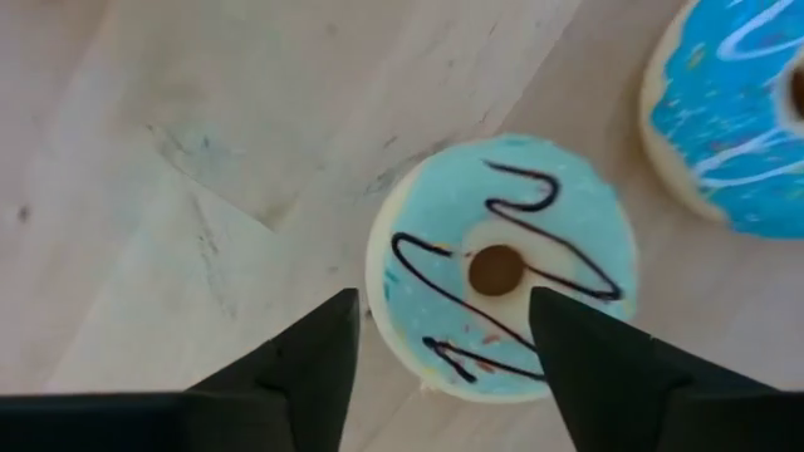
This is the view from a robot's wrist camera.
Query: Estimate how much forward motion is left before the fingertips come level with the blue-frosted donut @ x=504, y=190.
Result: Looks like 0.017 m.
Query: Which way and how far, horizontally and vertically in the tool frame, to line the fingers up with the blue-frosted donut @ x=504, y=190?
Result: Shift 0.018 m right and 0.027 m up.
